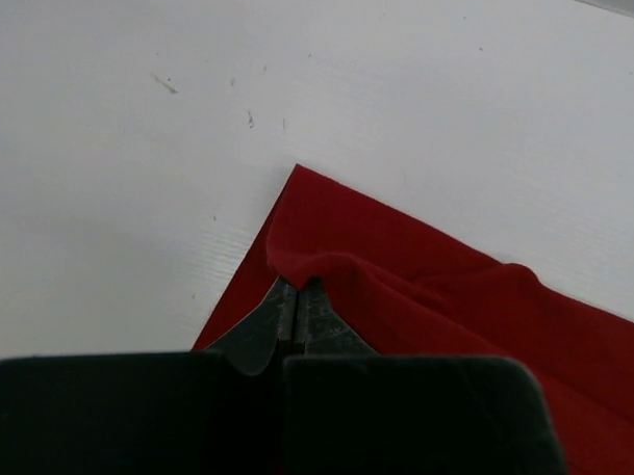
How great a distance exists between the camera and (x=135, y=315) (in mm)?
220

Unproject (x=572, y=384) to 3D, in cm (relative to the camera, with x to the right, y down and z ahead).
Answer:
(13.1, 7.6, 20.7)

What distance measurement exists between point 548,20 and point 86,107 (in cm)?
27.8

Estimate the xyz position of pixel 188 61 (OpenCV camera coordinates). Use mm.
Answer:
(-76, -104, 240)

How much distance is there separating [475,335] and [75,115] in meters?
0.254

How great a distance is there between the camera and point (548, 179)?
228 millimetres

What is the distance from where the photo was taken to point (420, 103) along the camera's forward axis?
235mm

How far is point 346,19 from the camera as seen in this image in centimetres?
24.2

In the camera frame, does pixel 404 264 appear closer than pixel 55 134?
Yes

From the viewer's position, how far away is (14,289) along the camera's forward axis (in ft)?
0.729

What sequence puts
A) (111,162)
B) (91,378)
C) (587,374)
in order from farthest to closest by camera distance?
1. (111,162)
2. (587,374)
3. (91,378)

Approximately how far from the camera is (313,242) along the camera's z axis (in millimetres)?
216

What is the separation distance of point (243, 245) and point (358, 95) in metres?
0.109

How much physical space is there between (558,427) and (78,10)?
35.5cm

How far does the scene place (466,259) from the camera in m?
0.214

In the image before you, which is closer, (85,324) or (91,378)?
(91,378)

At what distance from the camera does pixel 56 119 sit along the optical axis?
0.235 metres

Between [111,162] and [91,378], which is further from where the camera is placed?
[111,162]

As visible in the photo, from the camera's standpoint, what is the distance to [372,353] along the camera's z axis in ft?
0.259

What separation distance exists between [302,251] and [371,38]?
5.27 inches

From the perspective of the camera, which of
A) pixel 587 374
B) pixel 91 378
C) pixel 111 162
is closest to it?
pixel 91 378

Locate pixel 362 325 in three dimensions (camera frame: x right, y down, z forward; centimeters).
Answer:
(2.3, 4.5, 20.8)
